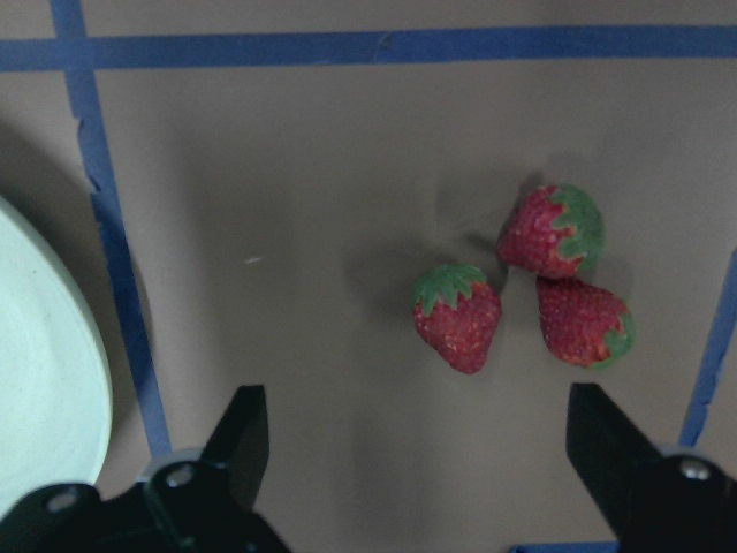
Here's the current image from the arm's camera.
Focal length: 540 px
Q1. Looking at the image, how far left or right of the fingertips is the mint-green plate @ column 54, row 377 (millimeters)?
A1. 138 millimeters left.

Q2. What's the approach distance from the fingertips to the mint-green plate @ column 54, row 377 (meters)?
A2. 0.05 meters.

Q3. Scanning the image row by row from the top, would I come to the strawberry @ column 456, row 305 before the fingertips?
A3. Yes.

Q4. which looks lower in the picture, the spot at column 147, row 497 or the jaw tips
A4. The spot at column 147, row 497.

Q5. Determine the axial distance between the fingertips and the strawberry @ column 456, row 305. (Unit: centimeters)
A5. 3 centimeters.

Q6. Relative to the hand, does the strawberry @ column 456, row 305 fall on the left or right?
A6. Right.

